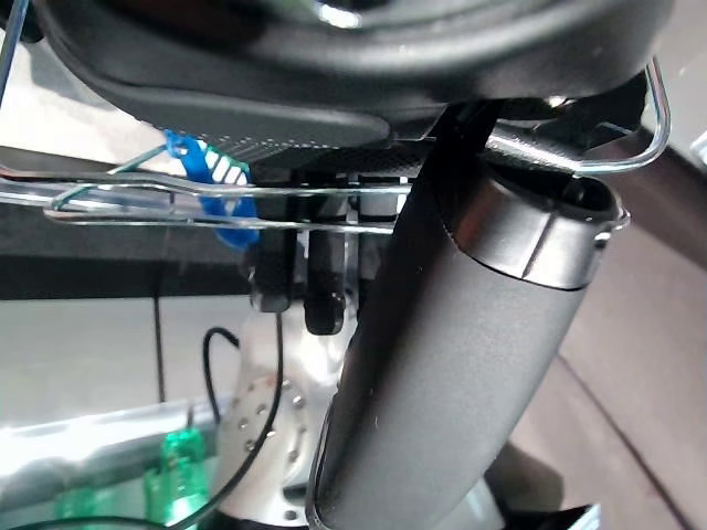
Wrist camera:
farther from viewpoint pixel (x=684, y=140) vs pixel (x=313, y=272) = pixel (x=684, y=140)
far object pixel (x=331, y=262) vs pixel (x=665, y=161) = pixel (x=665, y=161)
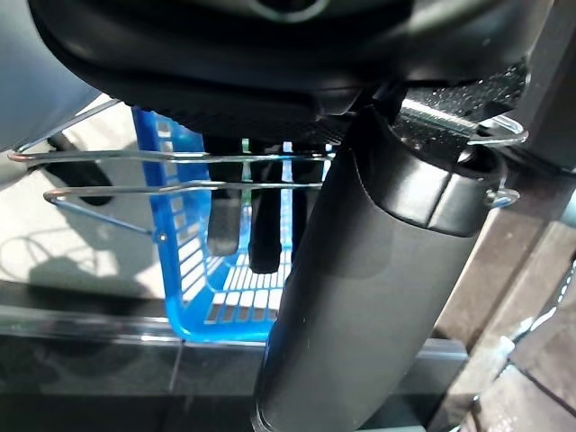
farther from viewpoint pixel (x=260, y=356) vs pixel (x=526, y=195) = pixel (x=526, y=195)
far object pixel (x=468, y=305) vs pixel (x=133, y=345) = pixel (x=468, y=305)
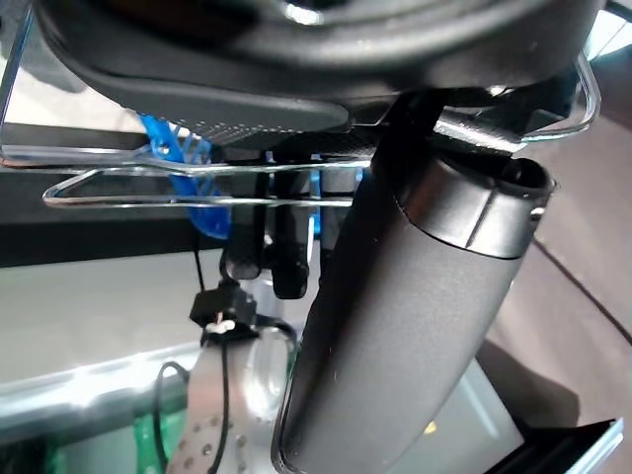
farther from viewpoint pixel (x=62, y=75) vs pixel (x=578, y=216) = pixel (x=578, y=216)
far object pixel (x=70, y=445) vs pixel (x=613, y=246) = pixel (x=613, y=246)
